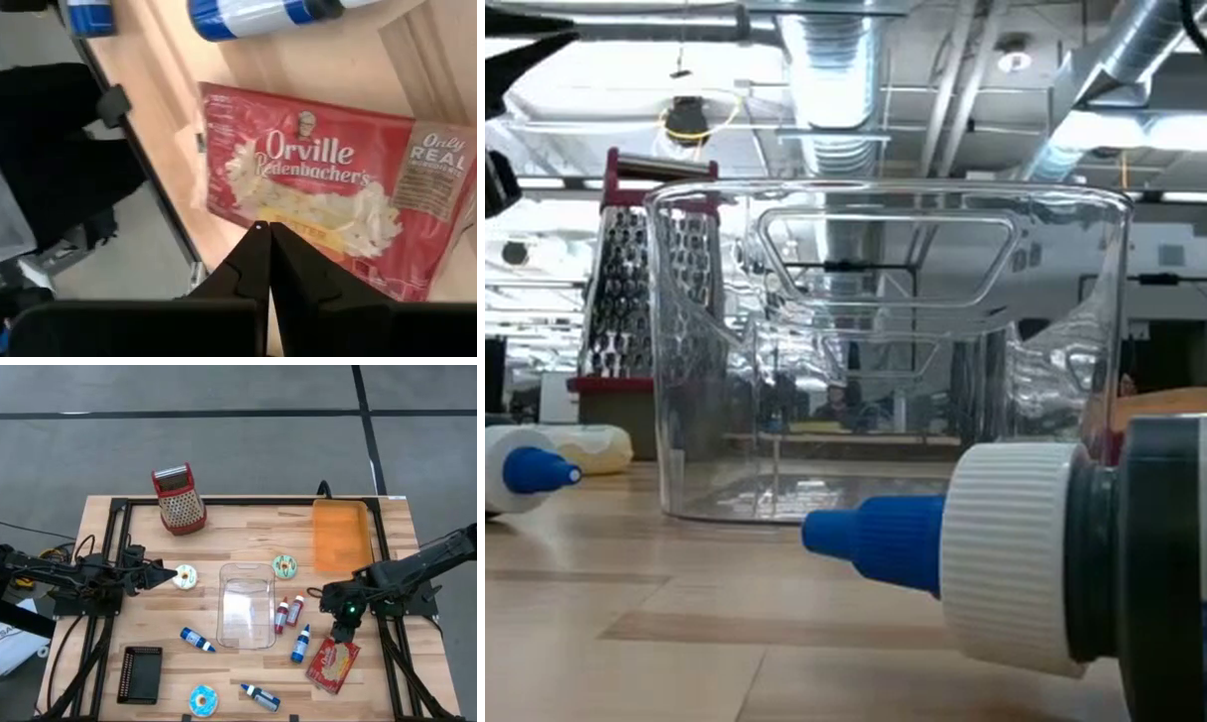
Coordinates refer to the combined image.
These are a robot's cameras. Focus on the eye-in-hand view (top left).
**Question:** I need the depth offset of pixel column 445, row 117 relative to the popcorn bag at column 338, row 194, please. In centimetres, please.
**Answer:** Looks like -3.0 cm.

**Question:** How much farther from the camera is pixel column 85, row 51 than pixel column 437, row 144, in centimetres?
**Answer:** My estimate is 17.5 cm.

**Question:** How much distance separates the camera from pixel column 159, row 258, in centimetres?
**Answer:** Estimated at 148.1 cm.

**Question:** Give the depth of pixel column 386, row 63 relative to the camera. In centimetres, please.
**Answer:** Somewhere near 15.5 cm.

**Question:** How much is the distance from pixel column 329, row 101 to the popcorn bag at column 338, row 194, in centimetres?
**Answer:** It comes to 5.2 cm.

